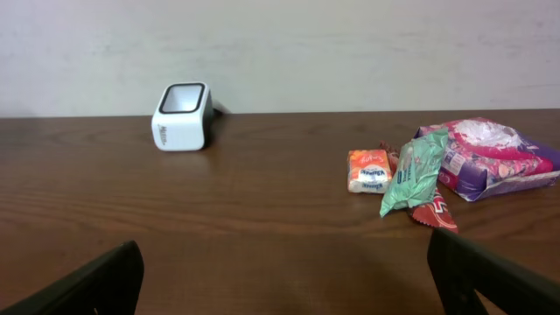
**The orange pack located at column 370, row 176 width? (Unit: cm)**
5 cm.

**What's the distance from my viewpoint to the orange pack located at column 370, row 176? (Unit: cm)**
36 cm.

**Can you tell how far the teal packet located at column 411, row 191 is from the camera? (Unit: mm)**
312 mm.

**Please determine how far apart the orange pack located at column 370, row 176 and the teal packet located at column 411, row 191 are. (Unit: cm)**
6 cm.

